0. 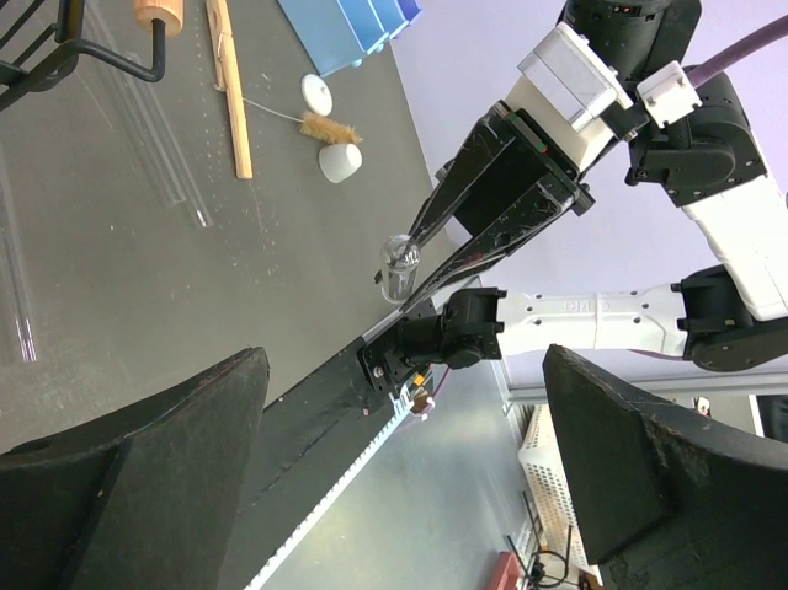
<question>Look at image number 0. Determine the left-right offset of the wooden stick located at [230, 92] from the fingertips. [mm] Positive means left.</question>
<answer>166</answer>
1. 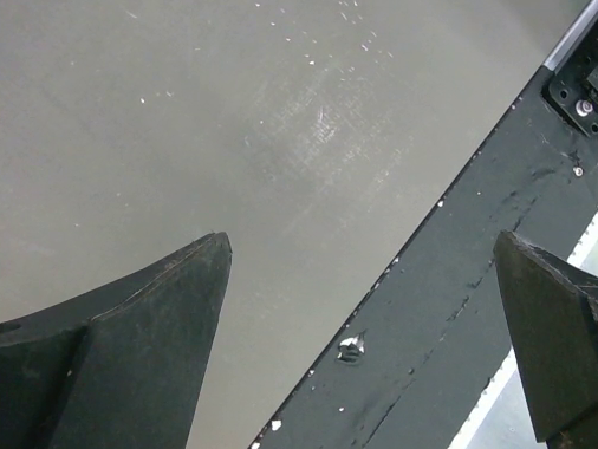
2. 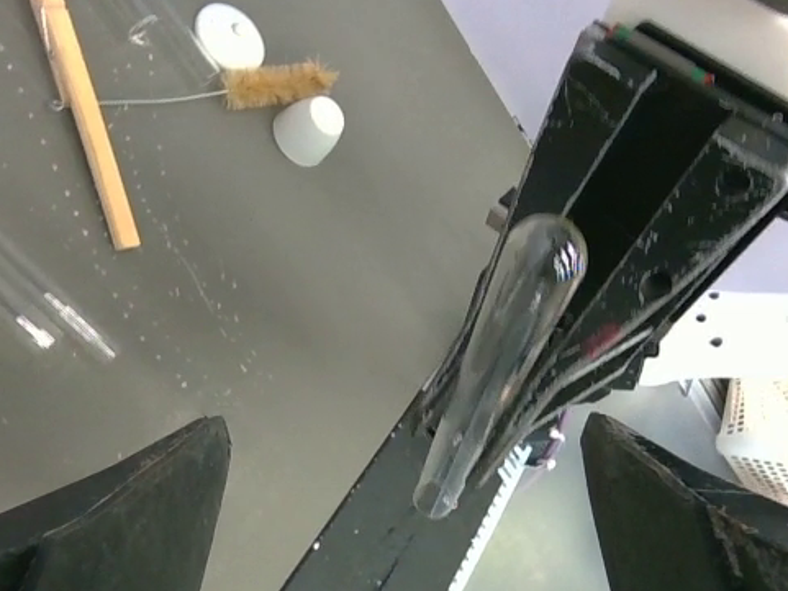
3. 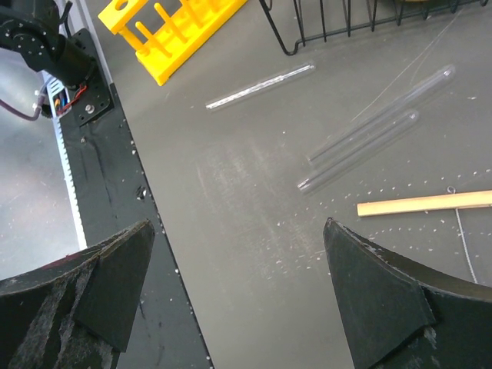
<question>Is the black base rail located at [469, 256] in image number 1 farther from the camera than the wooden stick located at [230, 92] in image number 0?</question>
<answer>No</answer>
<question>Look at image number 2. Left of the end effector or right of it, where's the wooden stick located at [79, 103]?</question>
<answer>left</answer>
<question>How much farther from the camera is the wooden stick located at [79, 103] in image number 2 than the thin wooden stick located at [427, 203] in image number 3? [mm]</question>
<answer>73</answer>
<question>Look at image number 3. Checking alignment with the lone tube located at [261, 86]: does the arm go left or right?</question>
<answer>right</answer>
